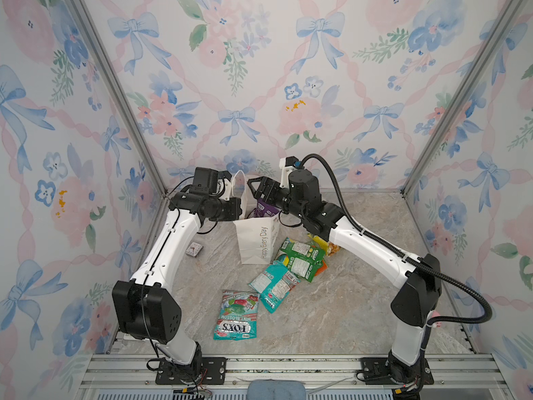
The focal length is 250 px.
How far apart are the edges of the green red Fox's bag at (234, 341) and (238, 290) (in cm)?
15.6
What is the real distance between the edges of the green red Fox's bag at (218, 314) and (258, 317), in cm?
13.4
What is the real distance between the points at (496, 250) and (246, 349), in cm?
82.1
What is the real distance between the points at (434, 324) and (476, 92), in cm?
80.0
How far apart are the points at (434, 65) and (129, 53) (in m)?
0.994
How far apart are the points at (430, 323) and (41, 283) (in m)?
0.877
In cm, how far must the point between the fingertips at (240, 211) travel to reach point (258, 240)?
11.4
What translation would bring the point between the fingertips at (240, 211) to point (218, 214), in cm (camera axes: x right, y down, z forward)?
-4.6, 1.3, -13.6
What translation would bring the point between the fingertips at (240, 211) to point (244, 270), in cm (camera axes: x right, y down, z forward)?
-0.4, 22.3, 13.6
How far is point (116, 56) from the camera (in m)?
0.813
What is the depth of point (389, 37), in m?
0.788
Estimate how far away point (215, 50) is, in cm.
81.1
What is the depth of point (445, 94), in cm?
91.3
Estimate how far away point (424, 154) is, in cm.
109.0
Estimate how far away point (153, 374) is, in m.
0.745
